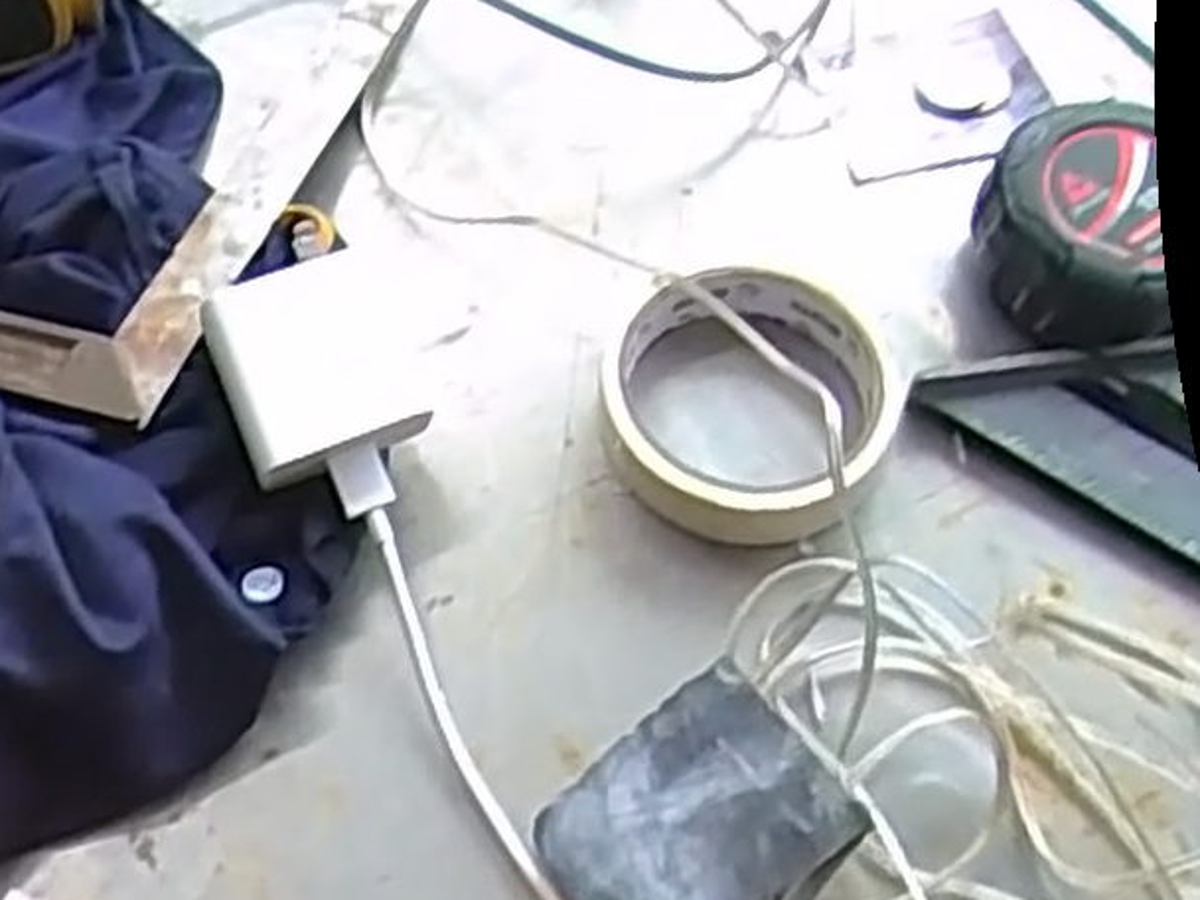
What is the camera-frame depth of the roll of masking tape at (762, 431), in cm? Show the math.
Opposite edges: (599, 401), (904, 401)
True size across the line of sight ~ 9.4 cm
Apparent size = 904 - 599 = 305 px
Focal length ~ 1470 px
Depth = focal length * true size / apparent size = 1470 * 9.4 / 305 = 45.3 cm
